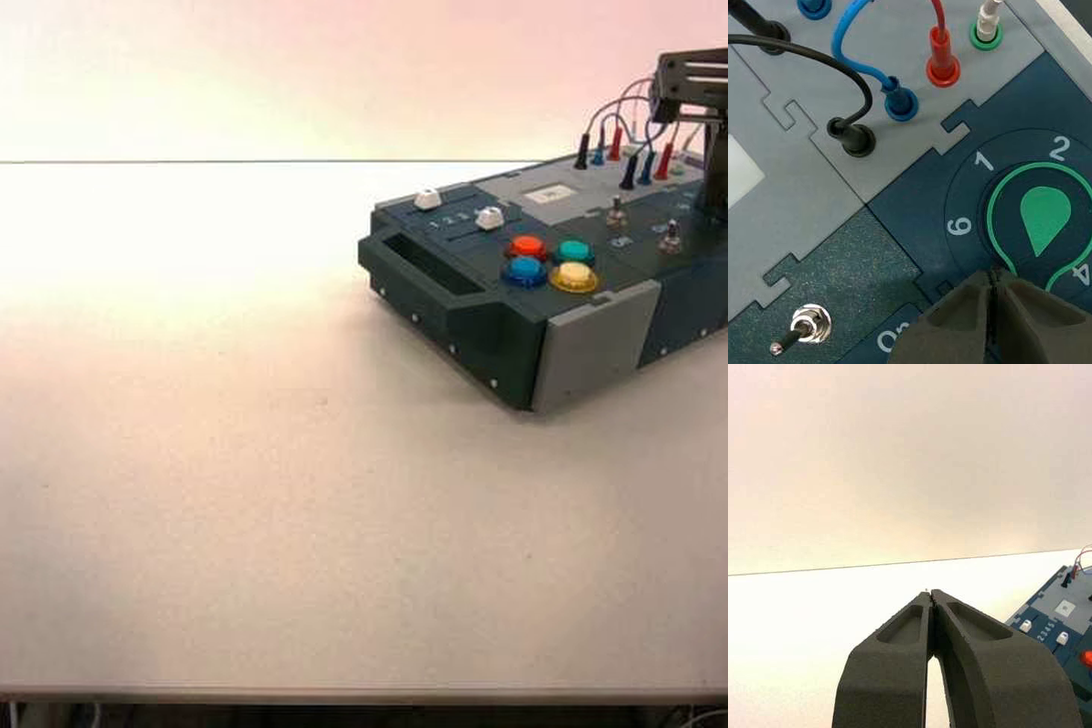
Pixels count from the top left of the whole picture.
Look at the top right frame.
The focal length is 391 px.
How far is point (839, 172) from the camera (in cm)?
15.2
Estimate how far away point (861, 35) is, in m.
0.152
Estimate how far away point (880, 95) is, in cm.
15.2
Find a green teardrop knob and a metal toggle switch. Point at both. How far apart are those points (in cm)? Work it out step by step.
Green teardrop knob: pixel (1046, 218), depth ≈ 13.5 cm
Metal toggle switch: pixel (809, 326), depth ≈ 14.7 cm
Offset in the image plane ≈ 9.6 cm
Depth offset = 14.7 − 13.5 = 1.2 cm
Distance = √(offset in the image plane² + depth offset²) = √(9.6² + 1.2²) = 9.7 cm
